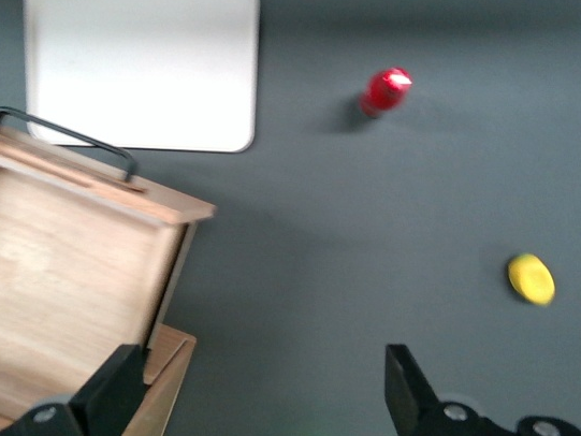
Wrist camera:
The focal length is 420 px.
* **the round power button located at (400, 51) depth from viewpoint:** not in the image
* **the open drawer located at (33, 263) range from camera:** 0.505 m
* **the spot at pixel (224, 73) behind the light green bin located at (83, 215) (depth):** can't see any light green bin
